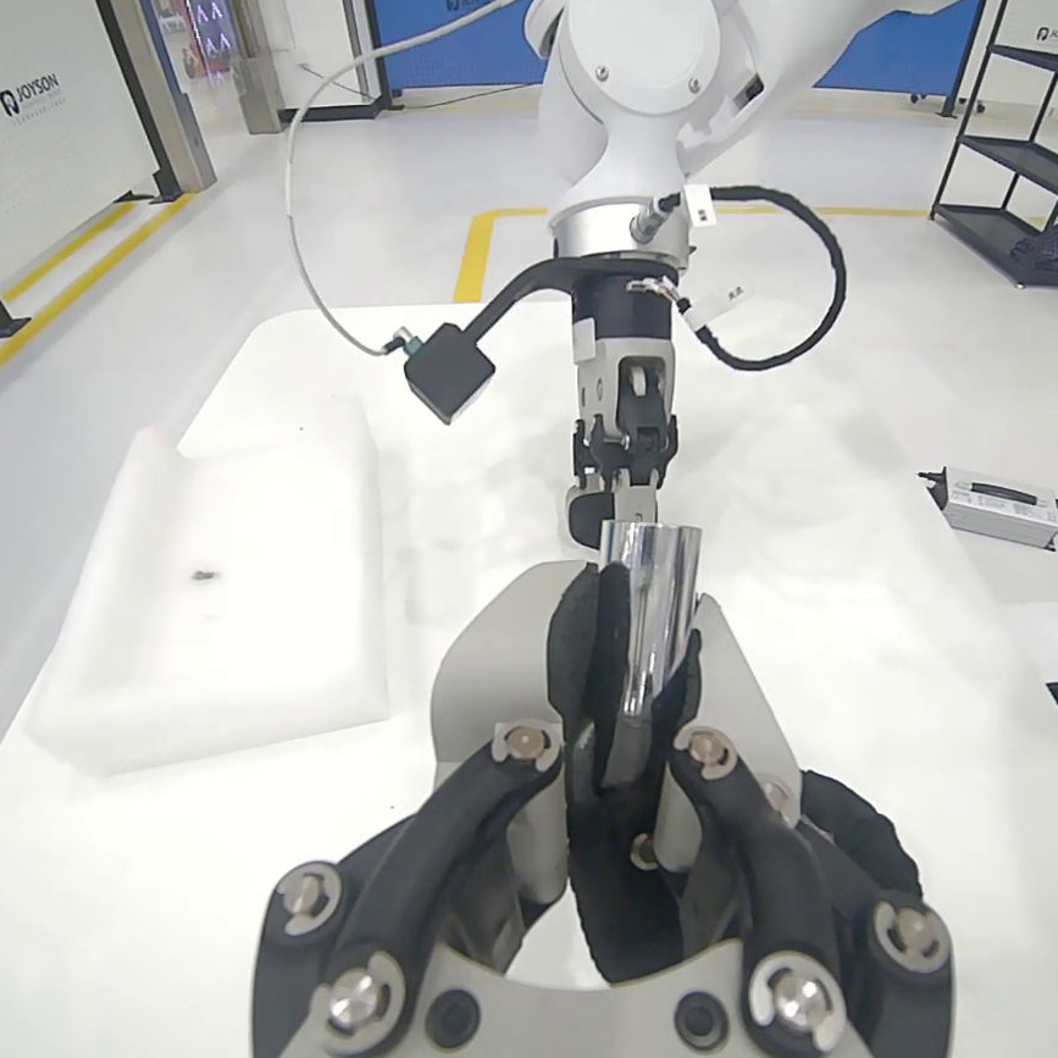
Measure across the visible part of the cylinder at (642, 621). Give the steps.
True size ≈ 4.8 cm
Opposite edges: (627, 782), (652, 523)
Size in the image = √((652 - 627)² + (782 - 523)²) = 260 px
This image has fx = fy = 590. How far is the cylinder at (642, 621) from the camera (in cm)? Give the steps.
Distance = focal length × true size / size in the image = 590 × 4.8 / 260 = 10.9 cm
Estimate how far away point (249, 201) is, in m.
2.891
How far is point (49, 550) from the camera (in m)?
1.299
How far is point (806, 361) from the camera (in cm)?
56.0
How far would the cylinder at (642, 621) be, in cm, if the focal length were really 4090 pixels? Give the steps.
Distance = focal length × true size / size in the image = 4090 × 4.8 / 260 = 75.5 cm
